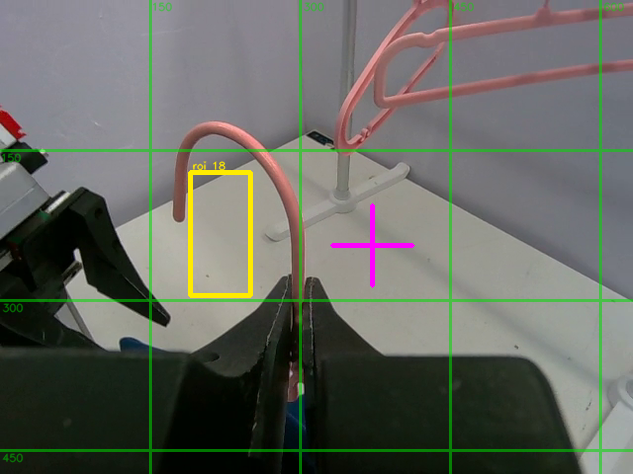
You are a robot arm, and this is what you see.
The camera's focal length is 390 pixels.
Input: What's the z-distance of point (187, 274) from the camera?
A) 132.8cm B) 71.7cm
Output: B)
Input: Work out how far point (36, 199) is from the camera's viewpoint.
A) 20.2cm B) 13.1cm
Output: A)
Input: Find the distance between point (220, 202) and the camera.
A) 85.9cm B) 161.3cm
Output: A)
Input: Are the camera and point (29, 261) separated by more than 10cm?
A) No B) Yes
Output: B)
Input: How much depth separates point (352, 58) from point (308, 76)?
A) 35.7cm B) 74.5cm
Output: A)
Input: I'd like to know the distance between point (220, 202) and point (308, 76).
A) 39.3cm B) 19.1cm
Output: A)
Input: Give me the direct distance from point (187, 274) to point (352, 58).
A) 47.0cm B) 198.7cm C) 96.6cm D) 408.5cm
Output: A)
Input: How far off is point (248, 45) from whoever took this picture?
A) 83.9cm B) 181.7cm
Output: A)
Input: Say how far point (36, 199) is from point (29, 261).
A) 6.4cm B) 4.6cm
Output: A)
